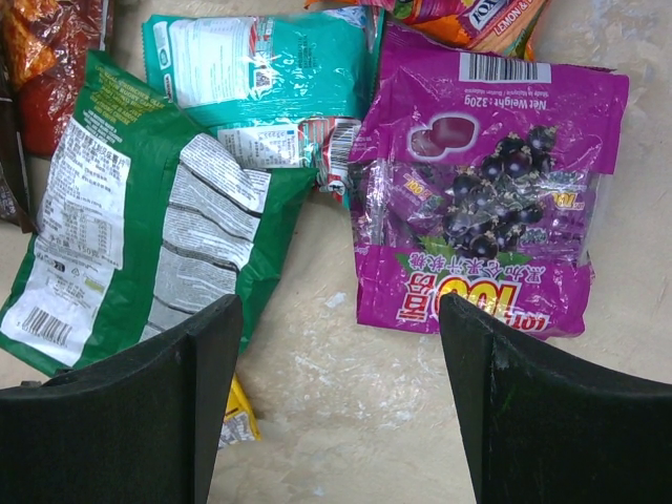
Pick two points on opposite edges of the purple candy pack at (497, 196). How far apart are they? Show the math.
Actual size ≈ 13.3 cm
Endpoints: (352, 169), (592, 215)
Size in the image = √((592 - 352)² + (215 - 169)²) = 244 px
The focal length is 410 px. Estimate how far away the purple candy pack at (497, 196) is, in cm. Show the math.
Distance from the camera = focal length × actual size / size in the image = 410 × 13.3 / 244 = 22.3 cm
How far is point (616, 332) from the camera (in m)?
0.278
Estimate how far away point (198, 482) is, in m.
0.105
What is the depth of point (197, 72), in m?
0.269
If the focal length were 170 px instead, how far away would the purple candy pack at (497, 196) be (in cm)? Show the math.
Distance from the camera = focal length × actual size / size in the image = 170 × 13.3 / 244 = 9.3 cm
